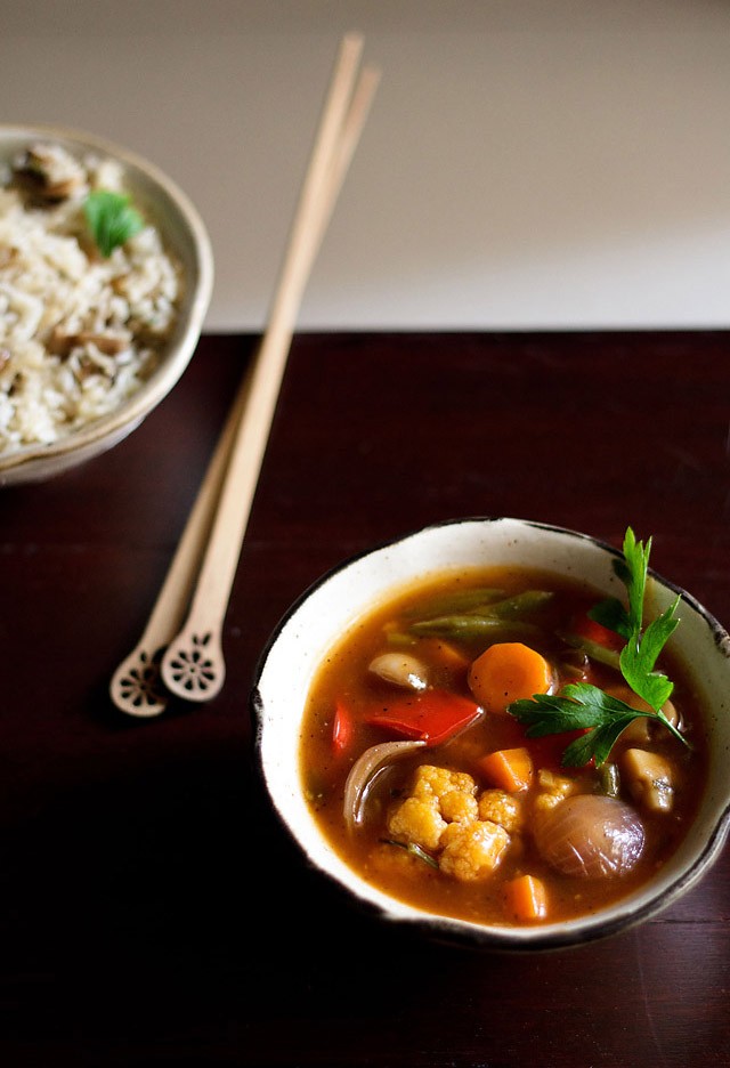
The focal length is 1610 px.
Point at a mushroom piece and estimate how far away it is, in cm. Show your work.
Position in the image: (50, 171)
Edge pixels: (17, 160), (83, 184)
Apparent span = sqrt((83 - 17)^2 + (184 - 160)^2) = 70 px
Real span ≈ 2.5 cm
Depth = focal length * real span / apparent span = 1610 * 2.5 / 70 = 57.5 cm
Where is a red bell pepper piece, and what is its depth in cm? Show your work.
Position in the image: (427, 715)
Edge pixels: (365, 719), (480, 712)
Apparent span = sqrt((480 - 365)^2 + (719 - 712)^2) = 115 px
Real span ≈ 3.0 cm
Depth = focal length * real span / apparent span = 1610 * 3.0 / 115 = 42.0 cm
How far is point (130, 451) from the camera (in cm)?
54.3
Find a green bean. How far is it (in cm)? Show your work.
Position in the image: (471, 626)
Edge pixels: (410, 626), (537, 626)
Apparent span = 537 - 410 = 127 px
Real span ≈ 3.5 cm
Depth = focal length * real span / apparent span = 1610 * 3.5 / 127 = 44.4 cm
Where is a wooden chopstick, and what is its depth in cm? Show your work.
Position in the image: (243, 436)
Edge pixels: (152, 714), (362, 39)
Apparent span = sqrt((362 - 152)^2 + (714 - 39)^2) = 707 px
Real span ≈ 22.9 cm
Depth = focal length * real span / apparent span = 1610 * 22.9 / 707 = 52.1 cm
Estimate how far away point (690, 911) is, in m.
0.427
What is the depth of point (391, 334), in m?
0.571
